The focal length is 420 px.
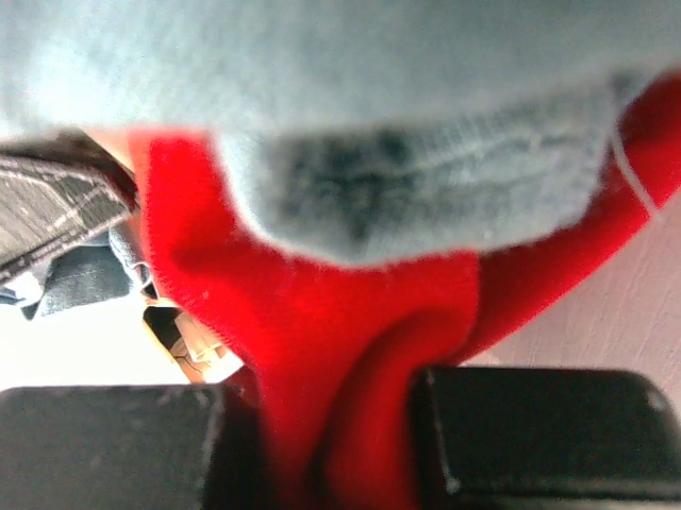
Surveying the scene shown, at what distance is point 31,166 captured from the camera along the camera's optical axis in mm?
95

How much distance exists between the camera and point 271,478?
47mm

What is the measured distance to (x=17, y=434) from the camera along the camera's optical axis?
0.104 ft

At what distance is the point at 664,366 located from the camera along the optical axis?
6.7 centimetres

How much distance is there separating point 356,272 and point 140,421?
1.48 inches

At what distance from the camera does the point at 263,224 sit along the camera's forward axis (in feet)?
0.203

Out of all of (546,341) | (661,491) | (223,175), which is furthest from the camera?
(546,341)

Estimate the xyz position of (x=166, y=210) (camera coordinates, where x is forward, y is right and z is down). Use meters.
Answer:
(0.061, -0.026, -0.007)

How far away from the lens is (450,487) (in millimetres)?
29

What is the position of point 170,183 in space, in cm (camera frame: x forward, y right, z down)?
(6.0, -2.5, -1.1)

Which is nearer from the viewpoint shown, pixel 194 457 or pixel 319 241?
pixel 194 457

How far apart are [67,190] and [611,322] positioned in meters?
0.121

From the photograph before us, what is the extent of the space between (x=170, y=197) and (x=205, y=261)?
0.011m

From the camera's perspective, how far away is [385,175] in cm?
6.5

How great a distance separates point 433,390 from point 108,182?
0.102m

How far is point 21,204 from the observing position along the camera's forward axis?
98mm

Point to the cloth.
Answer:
(319, 308)

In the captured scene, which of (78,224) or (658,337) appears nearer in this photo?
(658,337)
